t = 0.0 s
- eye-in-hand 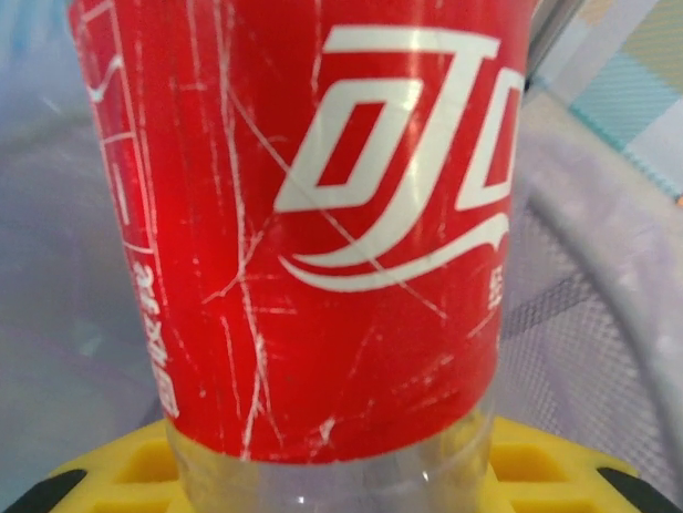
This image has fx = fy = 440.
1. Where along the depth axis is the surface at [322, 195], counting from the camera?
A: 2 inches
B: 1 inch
A
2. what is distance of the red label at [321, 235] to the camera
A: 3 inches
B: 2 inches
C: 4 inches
B
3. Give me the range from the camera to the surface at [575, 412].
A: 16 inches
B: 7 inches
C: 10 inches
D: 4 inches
A
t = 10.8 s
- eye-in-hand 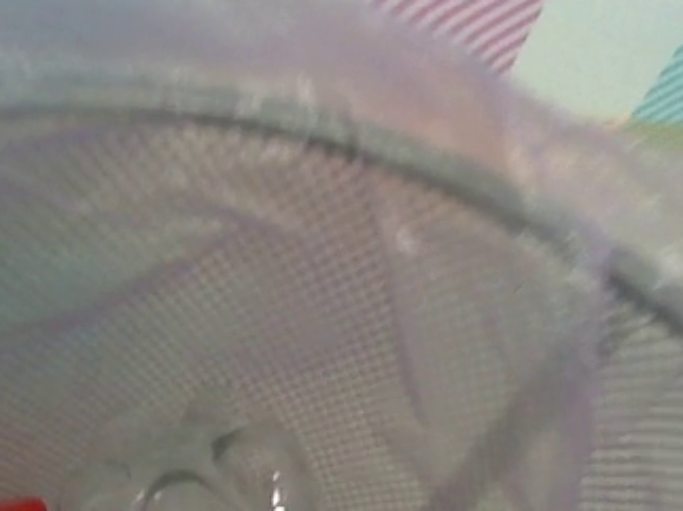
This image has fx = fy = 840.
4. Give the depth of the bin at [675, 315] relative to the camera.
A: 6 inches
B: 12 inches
A
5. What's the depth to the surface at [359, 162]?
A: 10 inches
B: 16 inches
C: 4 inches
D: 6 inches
D
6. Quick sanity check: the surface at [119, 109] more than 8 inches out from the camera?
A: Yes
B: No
B
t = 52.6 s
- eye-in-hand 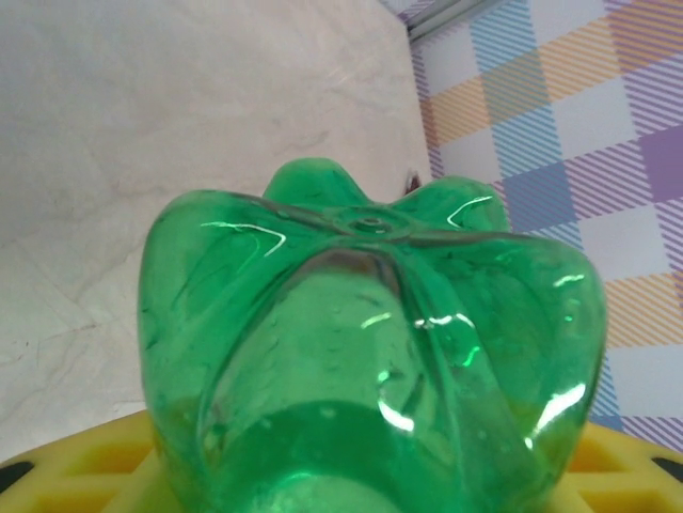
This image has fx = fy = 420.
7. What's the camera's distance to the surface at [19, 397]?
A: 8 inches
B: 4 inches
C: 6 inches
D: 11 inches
A
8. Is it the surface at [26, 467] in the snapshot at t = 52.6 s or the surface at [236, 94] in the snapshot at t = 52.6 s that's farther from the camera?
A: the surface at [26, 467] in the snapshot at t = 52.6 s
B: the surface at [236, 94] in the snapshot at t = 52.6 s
B
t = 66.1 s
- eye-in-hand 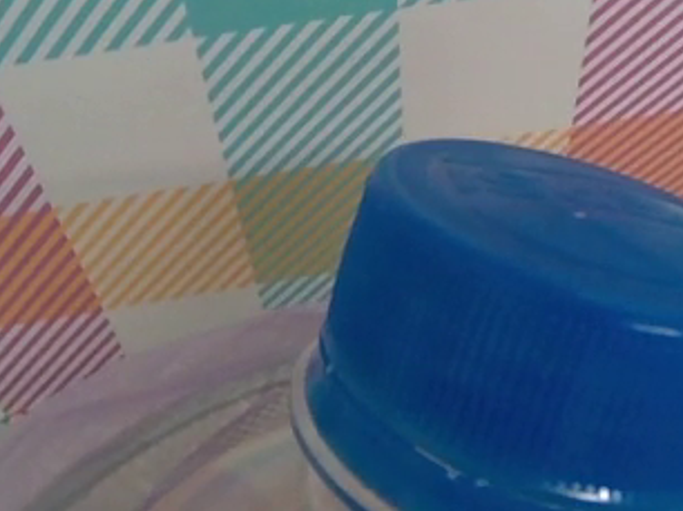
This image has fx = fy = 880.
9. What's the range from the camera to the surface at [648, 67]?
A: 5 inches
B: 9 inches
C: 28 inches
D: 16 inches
D
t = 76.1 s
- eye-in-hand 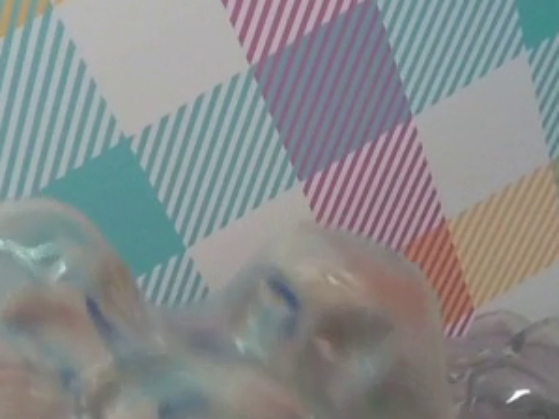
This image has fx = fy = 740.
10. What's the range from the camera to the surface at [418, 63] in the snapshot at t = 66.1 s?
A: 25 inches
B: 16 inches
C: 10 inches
B
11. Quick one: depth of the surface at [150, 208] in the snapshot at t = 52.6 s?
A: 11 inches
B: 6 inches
A
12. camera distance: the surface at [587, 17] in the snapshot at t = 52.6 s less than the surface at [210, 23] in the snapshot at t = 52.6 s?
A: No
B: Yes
A
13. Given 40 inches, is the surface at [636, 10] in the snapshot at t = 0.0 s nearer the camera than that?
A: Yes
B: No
A
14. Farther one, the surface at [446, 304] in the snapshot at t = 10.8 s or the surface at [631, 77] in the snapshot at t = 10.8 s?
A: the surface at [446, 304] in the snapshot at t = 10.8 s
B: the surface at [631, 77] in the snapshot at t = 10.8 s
B
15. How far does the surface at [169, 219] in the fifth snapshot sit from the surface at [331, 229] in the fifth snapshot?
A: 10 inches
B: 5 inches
B
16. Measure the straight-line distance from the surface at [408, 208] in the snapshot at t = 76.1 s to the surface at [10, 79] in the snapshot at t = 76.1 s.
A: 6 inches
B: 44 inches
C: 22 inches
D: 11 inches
D
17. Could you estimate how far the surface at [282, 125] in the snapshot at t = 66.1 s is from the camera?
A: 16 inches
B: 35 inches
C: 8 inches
A
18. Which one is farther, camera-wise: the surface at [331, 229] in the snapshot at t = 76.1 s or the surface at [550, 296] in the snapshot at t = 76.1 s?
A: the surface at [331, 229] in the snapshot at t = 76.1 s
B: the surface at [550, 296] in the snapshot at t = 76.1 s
B
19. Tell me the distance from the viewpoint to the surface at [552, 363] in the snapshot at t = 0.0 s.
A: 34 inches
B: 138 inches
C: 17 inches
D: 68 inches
C
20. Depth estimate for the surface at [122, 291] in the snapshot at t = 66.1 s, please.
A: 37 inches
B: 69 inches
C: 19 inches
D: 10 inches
C
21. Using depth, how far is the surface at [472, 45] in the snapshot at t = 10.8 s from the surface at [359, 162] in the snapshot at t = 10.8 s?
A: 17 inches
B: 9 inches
B
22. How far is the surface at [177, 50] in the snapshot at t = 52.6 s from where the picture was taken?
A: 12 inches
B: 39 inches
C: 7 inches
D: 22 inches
A
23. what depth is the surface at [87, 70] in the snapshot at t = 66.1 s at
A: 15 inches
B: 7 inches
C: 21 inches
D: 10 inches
A
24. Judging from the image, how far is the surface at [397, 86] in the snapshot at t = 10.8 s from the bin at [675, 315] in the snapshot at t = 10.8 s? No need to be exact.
3 inches
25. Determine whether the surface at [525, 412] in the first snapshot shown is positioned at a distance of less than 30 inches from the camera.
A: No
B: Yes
B
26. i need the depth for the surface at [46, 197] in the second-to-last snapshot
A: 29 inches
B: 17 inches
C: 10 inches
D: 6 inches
B
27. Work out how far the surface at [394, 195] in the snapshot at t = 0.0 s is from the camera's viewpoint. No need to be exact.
2 inches
